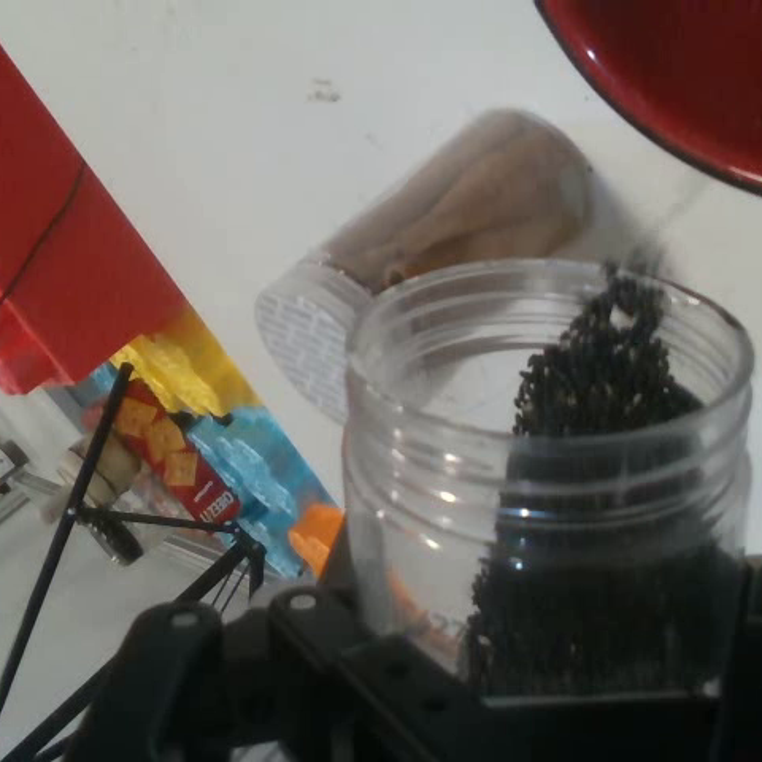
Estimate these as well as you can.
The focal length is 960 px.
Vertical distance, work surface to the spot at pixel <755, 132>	5.0 centimetres.
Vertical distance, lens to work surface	24.6 centimetres.
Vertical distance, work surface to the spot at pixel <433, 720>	22.1 centimetres.
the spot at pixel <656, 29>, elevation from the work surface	4.4 centimetres.
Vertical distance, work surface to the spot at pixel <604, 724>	20.3 centimetres.
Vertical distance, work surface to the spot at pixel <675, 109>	5.4 centimetres.
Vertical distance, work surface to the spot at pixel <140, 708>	24.0 centimetres.
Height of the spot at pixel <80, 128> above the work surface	0.0 centimetres.
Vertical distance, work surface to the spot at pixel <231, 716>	23.1 centimetres.
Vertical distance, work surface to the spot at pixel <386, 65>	0.0 centimetres.
